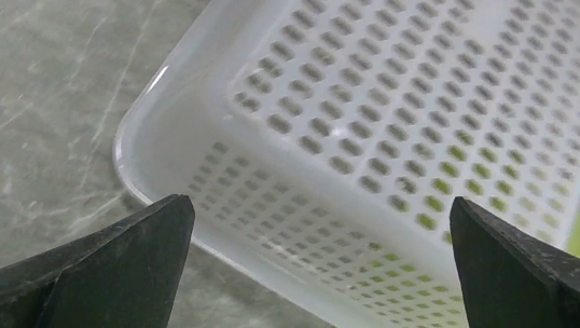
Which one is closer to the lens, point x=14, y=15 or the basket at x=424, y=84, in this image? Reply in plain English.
Going with the basket at x=424, y=84.

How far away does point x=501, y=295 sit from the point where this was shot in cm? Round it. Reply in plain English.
Somewhere near 10 cm.

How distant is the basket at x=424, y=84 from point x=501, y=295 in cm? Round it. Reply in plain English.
That's roughly 14 cm.

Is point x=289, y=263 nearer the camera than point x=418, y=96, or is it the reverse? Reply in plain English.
Point x=418, y=96 sits closer.

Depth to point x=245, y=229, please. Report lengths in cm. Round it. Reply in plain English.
Close to 25 cm.

